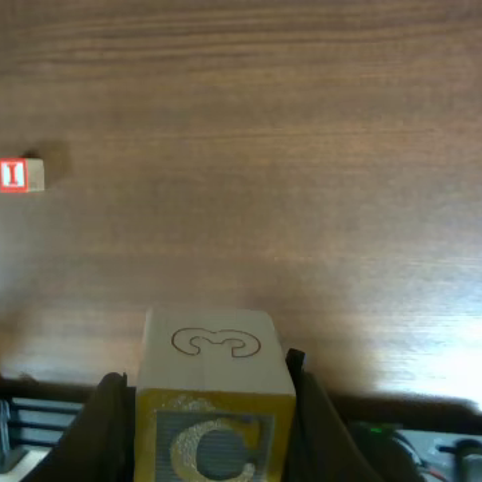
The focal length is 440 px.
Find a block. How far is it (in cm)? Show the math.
Location: (217, 394)
Opposite edges: (137, 395), (295, 397)
Apparent span = √((295 − 137)² + (397 − 395)²) = 158 px
Physical span ≈ 2.8 cm
Distance = focal length × physical span / apparent span = 440 × 2.8 / 158 = 7.8 cm
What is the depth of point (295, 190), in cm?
37.5
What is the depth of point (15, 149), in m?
0.424
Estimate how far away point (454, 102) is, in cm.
33.9
